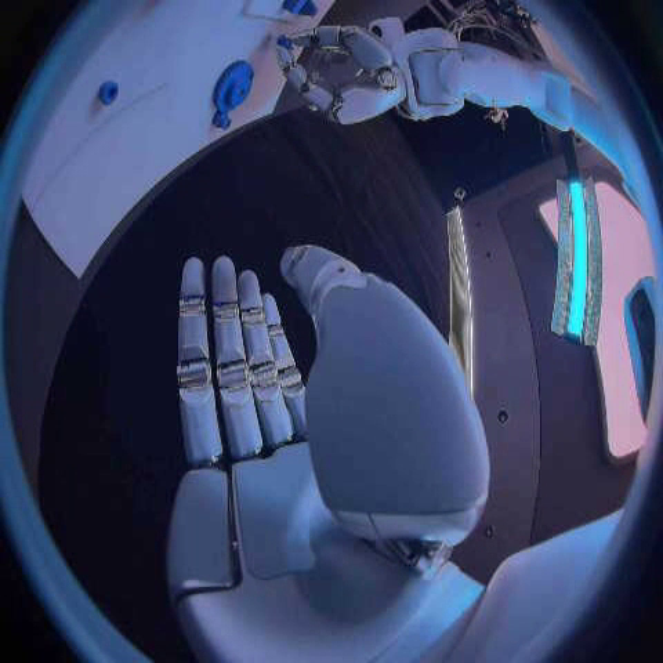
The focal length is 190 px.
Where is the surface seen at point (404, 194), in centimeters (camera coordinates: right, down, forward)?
(65.3, -91.0, 132.3)

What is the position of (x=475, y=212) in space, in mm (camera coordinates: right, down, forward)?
(1995, -1255, 1810)

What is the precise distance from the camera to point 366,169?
1003 millimetres

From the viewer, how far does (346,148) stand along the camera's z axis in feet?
2.931

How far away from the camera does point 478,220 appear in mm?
1747

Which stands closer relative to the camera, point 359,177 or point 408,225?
point 359,177

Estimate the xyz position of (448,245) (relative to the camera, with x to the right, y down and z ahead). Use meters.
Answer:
(1.667, -0.923, 2.120)

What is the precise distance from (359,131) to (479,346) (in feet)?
5.898

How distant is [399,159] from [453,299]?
1.360m

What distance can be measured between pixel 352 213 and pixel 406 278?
1.847 ft

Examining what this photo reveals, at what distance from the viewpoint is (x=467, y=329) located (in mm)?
1598

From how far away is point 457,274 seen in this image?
189.7 cm

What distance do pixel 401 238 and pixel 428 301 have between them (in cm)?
53.2

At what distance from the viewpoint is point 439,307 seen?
1.618m

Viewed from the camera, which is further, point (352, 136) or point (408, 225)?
point (408, 225)

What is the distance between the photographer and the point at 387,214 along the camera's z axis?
1104 millimetres

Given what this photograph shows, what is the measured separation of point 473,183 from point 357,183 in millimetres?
2199

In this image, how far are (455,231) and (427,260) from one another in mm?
1220

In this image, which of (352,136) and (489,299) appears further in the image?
(489,299)

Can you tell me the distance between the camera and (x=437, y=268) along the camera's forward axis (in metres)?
1.677

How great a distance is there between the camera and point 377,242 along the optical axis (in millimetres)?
997
